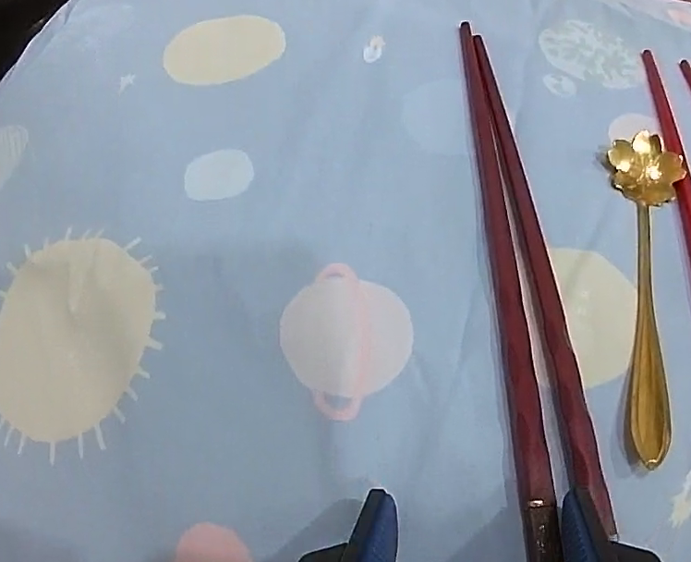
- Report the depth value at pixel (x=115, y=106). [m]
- 0.211 m
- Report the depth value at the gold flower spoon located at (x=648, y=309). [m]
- 0.149 m
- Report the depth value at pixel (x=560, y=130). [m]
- 0.192 m
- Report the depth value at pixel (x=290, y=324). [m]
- 0.151 m
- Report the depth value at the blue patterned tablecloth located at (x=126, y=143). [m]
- 0.197 m
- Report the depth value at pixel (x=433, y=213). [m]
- 0.171 m
